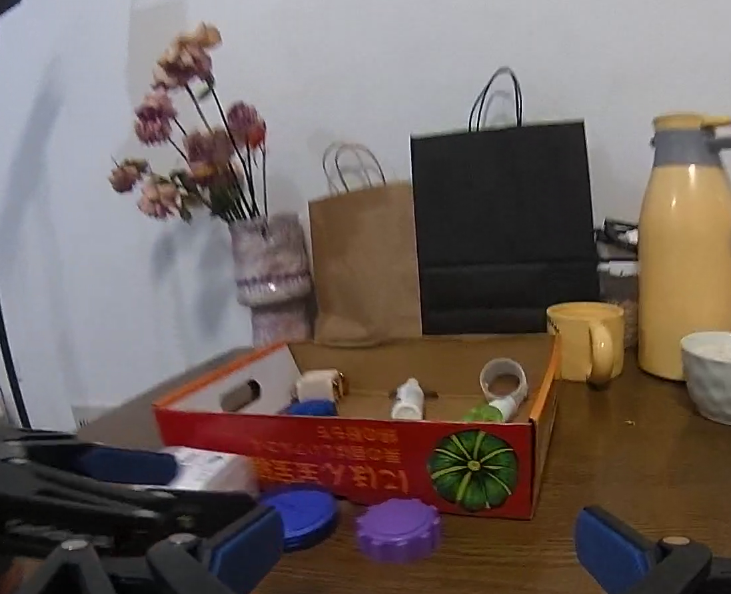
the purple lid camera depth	27.0 centimetres.
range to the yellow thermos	44.9 centimetres.
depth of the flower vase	81.9 centimetres.
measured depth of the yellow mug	50.4 centimetres.
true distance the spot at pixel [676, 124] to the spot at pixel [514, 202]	24.9 centimetres.
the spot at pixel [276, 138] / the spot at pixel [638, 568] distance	92.6 centimetres.
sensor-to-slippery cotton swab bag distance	Not visible.
